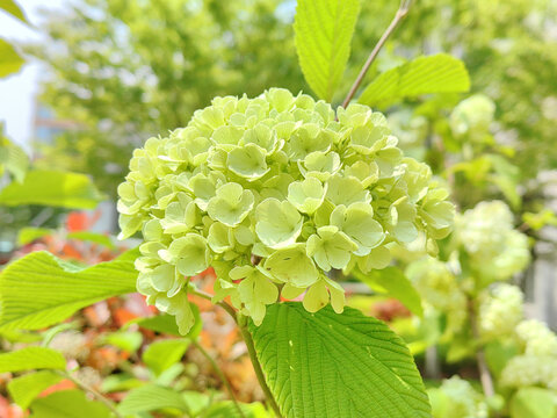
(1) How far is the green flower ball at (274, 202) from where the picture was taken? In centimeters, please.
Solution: 18.4 cm.
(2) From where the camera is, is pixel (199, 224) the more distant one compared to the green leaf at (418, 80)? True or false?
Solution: False.
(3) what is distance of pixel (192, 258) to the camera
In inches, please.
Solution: 7.4 in.
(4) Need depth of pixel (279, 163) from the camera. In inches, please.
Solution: 7.8 in.
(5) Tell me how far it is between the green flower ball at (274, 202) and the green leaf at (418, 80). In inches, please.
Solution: 3.9 in.
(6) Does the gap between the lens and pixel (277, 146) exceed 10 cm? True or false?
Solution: True.
